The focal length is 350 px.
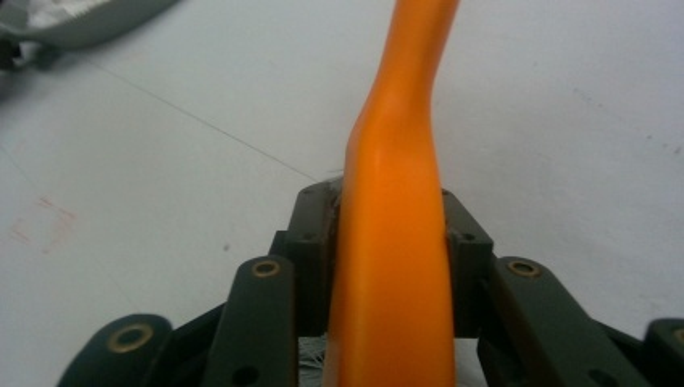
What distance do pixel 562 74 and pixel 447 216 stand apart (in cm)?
11.4

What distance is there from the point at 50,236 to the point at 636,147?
0.283 metres

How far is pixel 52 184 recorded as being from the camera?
0.217m

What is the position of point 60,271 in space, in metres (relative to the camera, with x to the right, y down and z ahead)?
(-0.145, 0.041, 0.180)

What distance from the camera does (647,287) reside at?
10.8 cm

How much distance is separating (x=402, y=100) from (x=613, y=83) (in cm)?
10.7

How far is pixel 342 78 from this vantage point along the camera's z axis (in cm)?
19.0

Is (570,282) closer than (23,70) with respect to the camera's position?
Yes

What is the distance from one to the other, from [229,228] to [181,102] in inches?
4.16

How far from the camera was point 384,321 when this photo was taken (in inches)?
2.64

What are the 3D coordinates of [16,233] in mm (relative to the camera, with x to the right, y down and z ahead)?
(-190, 24, 205)

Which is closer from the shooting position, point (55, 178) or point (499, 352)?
point (499, 352)

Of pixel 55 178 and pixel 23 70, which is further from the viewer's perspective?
pixel 23 70

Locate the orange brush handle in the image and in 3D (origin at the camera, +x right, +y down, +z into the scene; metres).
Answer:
(399, 162), at (0.015, -0.008, 0.090)

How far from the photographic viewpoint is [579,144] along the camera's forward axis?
0.136m

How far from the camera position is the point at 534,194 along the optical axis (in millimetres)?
131

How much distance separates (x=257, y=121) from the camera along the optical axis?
192mm

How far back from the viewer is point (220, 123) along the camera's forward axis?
7.81 inches
